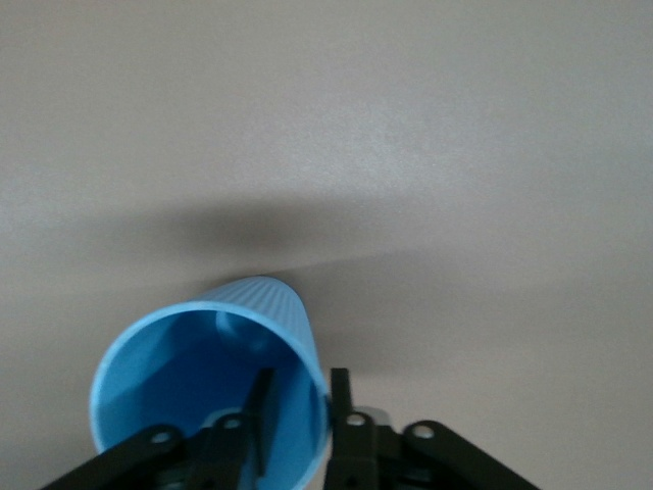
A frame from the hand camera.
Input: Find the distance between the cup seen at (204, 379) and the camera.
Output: Roughly 20.6 centimeters.
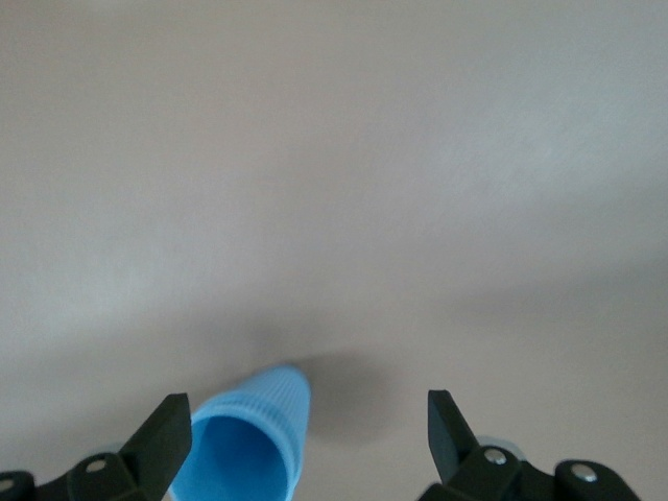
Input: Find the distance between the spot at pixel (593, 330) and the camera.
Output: Roughly 34.0 centimeters.
